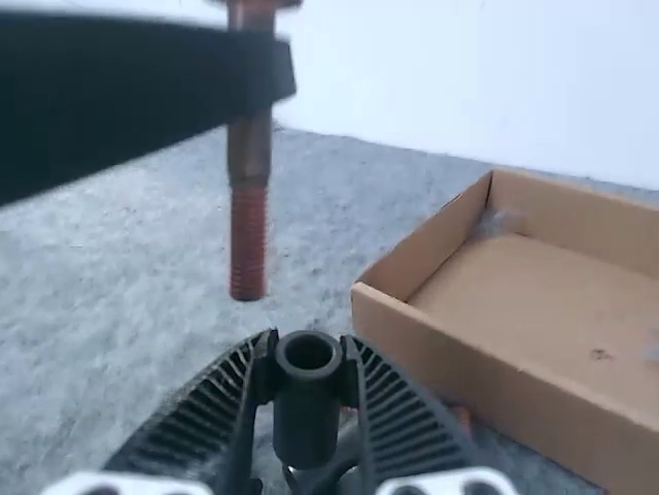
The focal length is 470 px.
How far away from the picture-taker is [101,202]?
1.210 ft

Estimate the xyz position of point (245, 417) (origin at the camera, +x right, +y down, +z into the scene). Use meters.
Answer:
(-0.017, 0.036, 0.097)

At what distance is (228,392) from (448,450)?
0.05 m

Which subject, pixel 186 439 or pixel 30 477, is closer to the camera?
pixel 186 439

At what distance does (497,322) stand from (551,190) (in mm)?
91

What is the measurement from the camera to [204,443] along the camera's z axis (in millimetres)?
87

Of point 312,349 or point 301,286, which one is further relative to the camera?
point 301,286

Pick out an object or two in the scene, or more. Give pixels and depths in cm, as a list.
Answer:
- black sleeve (308, 398): 11.9 cm

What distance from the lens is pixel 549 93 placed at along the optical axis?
0.34m

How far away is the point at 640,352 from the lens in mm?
211

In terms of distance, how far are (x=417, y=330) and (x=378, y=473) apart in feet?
0.36

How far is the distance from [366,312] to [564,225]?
146mm

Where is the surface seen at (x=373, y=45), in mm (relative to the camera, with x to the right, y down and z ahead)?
(41, -168, 397)

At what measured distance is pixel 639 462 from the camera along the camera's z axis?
150 millimetres

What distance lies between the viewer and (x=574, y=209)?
0.27 meters

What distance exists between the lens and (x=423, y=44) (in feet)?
1.23

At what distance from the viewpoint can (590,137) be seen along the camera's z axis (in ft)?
1.14

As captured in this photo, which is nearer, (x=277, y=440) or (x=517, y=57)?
(x=277, y=440)
